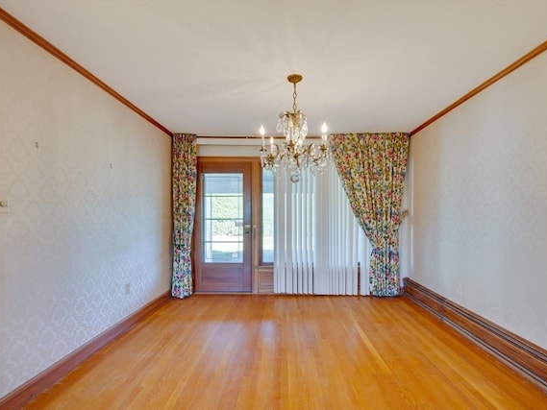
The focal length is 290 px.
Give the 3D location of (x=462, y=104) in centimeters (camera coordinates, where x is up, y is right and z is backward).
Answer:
(106, 200, -298)

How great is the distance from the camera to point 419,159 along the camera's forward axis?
13.3ft

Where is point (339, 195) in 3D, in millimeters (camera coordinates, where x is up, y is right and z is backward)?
(147, 1033, -4450)

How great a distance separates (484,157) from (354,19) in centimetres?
187

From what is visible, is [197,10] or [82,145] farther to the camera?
[82,145]

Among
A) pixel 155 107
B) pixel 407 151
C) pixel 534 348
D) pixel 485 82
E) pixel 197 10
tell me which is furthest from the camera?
pixel 407 151

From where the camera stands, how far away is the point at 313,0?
1663mm

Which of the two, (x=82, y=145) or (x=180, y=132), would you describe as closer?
(x=82, y=145)

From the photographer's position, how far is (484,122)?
267 cm

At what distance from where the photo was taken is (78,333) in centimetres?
251

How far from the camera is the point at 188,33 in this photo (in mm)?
1966

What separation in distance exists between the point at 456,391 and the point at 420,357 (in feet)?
1.55

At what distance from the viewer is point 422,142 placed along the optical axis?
13.0ft

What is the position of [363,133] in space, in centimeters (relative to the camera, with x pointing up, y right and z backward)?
(108, 137, -434)

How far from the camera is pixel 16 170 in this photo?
195cm

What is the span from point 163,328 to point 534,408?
10.6ft

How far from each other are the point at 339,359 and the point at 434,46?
2611 mm

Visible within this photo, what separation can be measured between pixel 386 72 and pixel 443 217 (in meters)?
1.93

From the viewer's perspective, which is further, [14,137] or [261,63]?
[261,63]

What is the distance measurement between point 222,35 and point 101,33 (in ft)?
2.67

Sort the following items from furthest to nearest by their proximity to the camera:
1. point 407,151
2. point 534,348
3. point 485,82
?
point 407,151, point 485,82, point 534,348

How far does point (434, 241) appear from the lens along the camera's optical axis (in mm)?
3637

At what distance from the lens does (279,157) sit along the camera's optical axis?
2.55m
